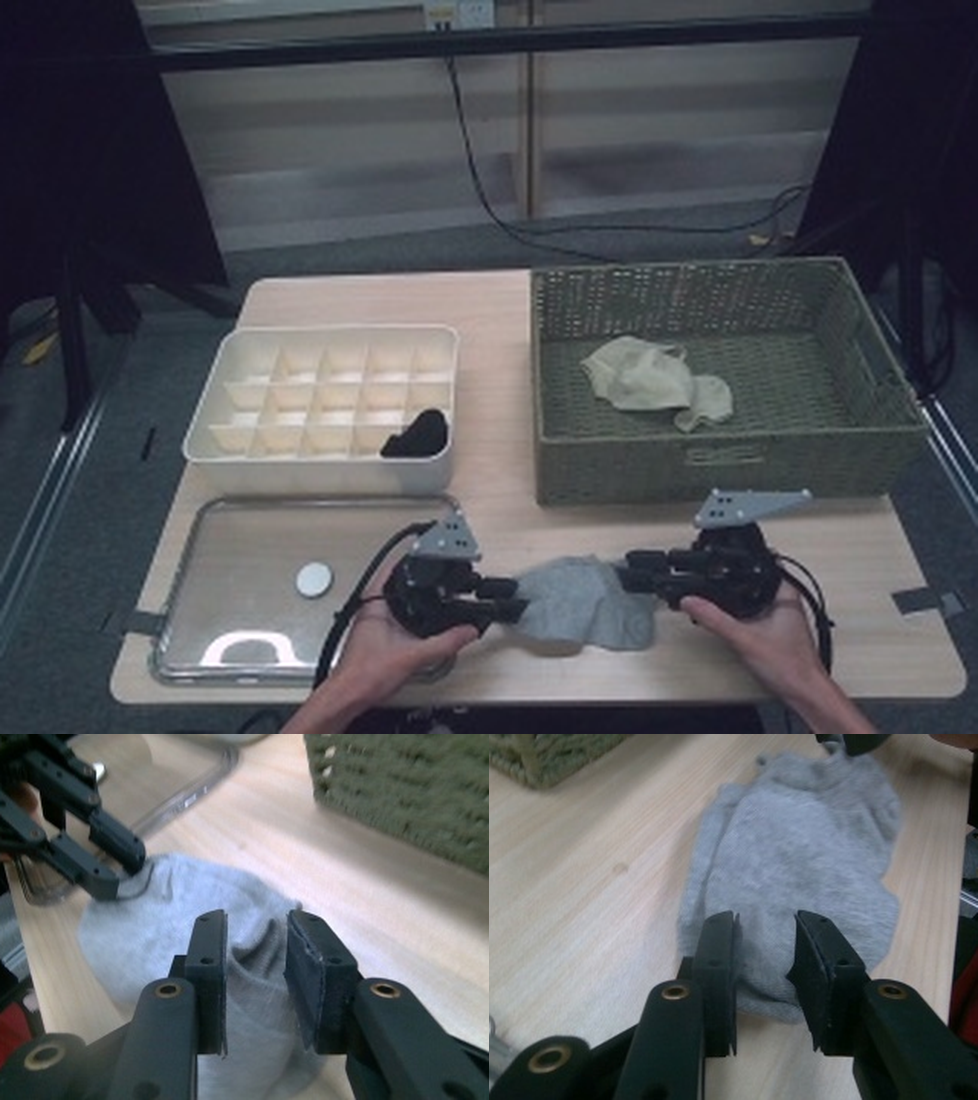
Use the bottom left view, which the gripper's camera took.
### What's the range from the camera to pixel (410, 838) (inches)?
6.3 in

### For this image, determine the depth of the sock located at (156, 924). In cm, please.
16.1 cm

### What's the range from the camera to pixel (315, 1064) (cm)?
10.9 cm

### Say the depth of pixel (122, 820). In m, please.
0.266 m

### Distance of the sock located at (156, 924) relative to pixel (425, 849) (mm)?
132 mm

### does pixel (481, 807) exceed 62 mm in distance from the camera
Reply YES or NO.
YES

